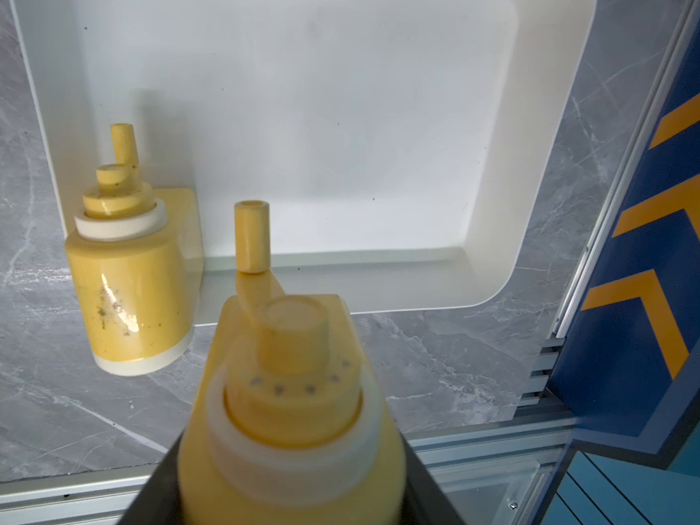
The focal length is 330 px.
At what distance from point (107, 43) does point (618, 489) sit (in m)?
0.570

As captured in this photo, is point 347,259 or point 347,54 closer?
point 347,54

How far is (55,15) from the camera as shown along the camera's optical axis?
129 mm

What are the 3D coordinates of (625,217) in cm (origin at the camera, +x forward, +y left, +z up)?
(38.7, -26.9, 4.3)

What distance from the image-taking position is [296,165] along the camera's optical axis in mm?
208

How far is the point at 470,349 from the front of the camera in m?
0.338

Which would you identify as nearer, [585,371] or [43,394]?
[43,394]

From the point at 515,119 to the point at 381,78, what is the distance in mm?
93

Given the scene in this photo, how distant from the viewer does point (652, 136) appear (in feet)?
1.188

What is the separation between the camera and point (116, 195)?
0.118 metres

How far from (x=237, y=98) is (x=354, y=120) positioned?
2.88 inches

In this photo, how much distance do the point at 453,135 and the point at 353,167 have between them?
71mm

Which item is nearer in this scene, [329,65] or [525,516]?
[329,65]

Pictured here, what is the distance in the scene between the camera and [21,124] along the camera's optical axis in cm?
15.0

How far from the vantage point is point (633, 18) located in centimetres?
25.1

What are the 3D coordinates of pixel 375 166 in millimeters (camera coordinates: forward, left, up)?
(226, -15, 61)

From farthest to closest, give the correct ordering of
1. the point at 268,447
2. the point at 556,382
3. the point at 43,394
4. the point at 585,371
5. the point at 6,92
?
the point at 556,382 → the point at 585,371 → the point at 43,394 → the point at 6,92 → the point at 268,447

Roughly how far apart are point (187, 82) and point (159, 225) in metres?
0.089

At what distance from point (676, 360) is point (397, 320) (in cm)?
25.5

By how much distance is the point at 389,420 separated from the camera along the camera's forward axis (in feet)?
0.282

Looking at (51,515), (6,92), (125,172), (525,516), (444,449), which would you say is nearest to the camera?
(125,172)

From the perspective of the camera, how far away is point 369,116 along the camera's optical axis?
212 millimetres

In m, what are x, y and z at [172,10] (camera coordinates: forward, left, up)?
(0.153, 0.091, 0.122)
